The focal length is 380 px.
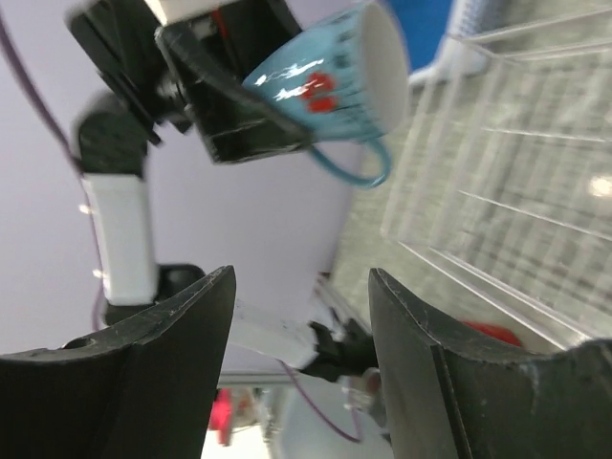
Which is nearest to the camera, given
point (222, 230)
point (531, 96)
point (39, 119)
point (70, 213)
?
point (531, 96)

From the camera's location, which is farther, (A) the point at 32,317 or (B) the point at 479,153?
(A) the point at 32,317

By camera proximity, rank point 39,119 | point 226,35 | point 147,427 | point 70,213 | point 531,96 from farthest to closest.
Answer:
point 70,213 > point 39,119 > point 531,96 > point 226,35 > point 147,427

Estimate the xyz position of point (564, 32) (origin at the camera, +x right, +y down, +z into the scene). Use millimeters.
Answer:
(302, -234, 447)

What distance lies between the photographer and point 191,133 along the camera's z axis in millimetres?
762

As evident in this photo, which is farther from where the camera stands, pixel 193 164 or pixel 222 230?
pixel 222 230

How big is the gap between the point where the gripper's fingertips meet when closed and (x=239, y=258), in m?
0.754

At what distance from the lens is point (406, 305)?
0.099m

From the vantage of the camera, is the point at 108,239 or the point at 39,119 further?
the point at 39,119

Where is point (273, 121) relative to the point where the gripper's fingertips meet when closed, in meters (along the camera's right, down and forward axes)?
(-0.021, -0.089, 0.101)

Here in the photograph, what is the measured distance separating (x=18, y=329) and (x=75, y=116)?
17.78 inches

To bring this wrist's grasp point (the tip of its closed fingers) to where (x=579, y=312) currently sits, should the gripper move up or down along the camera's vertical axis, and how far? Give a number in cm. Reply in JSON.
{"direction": "down", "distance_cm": 6.9}

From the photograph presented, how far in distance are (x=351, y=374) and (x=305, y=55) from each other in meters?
0.574

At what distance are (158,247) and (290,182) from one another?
32.4cm

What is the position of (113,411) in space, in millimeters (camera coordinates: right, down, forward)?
(-33, 31, 62)

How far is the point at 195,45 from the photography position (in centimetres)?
24.8

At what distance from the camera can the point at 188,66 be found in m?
0.248

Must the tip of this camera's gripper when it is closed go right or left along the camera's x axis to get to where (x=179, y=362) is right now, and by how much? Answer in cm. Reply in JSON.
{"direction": "left", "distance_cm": 2.7}

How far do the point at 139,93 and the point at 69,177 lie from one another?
475 mm

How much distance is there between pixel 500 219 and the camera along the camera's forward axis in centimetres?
49.1

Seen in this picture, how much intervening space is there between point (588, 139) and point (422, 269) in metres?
0.297

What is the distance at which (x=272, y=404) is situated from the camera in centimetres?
114.5

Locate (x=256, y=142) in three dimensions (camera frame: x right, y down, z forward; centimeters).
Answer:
(-4.0, -6.1, 26.6)

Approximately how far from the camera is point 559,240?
41.4 cm

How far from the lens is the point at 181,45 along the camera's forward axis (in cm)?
24.2

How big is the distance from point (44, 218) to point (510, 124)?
0.817 metres

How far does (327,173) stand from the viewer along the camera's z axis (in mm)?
890
